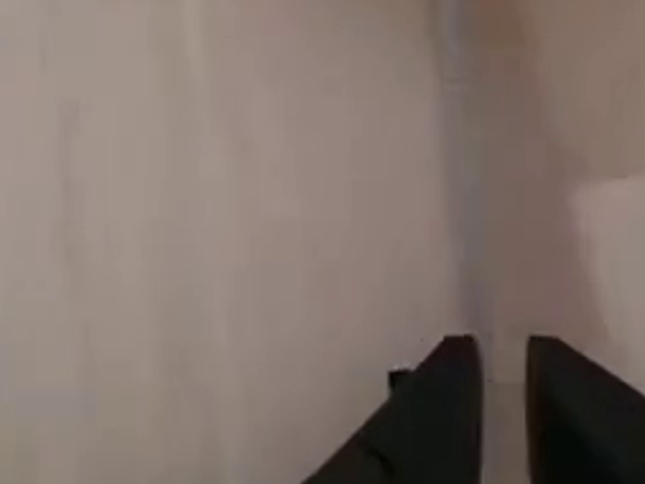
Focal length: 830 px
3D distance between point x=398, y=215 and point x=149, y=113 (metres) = 0.039
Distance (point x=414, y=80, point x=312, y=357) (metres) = 0.043
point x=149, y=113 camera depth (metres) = 0.123
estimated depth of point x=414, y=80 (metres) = 0.121
